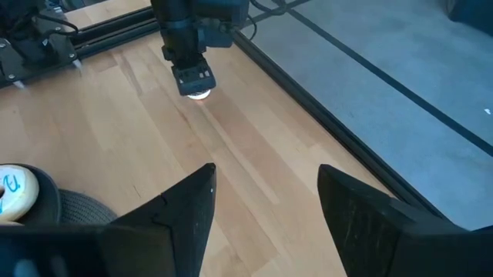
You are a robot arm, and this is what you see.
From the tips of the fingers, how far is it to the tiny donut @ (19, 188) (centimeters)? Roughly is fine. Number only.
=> 39
